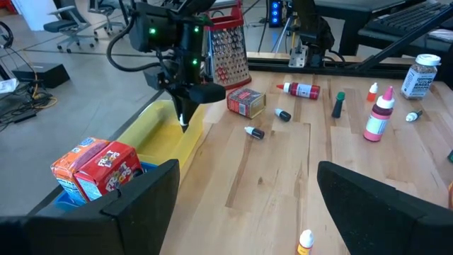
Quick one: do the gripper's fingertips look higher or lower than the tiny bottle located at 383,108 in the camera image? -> lower
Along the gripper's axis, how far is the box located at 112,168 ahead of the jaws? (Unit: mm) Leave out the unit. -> 171
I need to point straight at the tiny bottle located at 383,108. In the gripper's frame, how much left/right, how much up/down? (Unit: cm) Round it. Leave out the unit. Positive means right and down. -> (25, 4)
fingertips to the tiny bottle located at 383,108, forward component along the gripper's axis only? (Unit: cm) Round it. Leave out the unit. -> 28
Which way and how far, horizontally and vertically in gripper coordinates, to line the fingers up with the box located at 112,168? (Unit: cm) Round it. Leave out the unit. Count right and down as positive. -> (-17, 10)
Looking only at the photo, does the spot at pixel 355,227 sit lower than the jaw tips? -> yes
